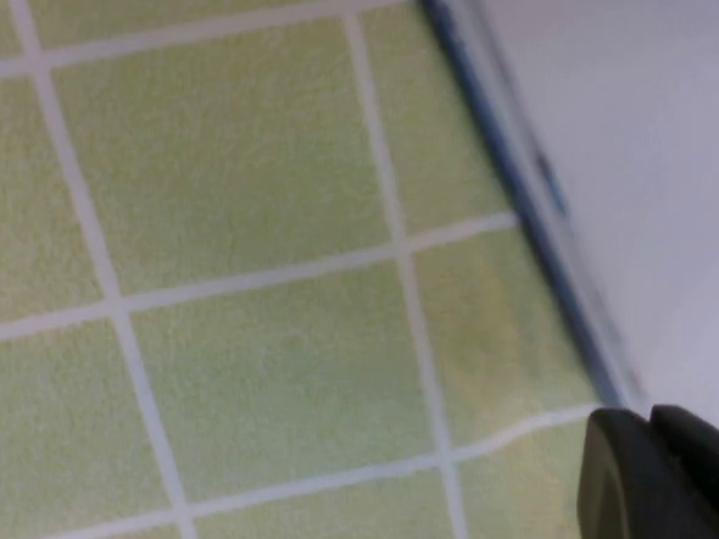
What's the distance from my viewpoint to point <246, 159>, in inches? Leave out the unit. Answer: 5.2
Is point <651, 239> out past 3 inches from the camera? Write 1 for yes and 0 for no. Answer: 1
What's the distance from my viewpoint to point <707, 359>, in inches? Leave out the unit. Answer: 5.9
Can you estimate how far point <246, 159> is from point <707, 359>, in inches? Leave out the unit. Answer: 4.0
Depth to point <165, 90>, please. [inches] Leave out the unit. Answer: 5.0
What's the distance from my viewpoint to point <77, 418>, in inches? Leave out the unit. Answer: 5.4
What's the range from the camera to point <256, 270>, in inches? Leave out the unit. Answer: 5.3
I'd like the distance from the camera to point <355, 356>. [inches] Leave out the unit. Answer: 5.5
